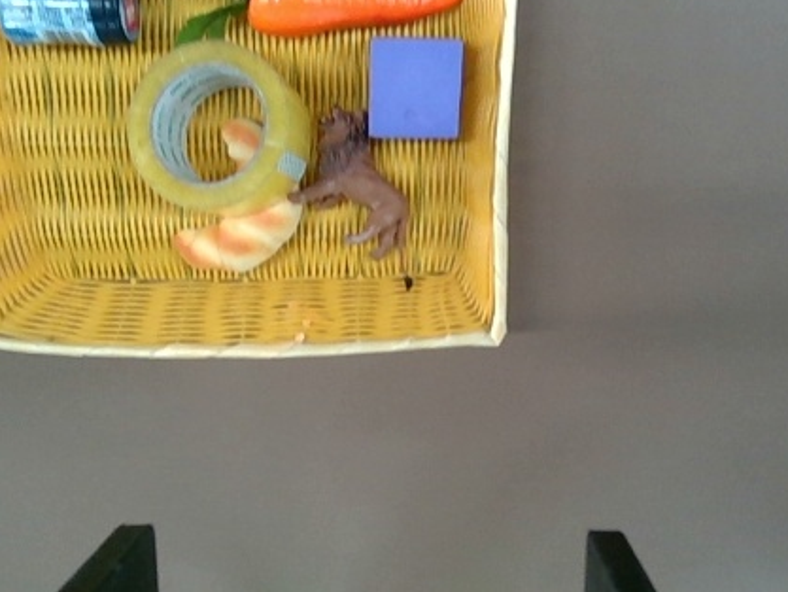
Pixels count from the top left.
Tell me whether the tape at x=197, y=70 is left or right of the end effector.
left
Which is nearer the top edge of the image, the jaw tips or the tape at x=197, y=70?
the tape at x=197, y=70
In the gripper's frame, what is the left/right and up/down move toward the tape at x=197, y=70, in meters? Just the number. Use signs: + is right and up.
-0.138, 0.161
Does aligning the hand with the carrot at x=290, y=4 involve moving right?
no
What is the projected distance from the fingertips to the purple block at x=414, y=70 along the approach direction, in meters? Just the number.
0.329
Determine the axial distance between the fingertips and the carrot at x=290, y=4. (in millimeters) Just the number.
345
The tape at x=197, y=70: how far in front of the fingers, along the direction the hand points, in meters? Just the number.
0.344
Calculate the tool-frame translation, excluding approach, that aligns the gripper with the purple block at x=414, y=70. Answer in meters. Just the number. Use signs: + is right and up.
0.007, 0.158
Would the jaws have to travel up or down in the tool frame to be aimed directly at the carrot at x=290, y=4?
up
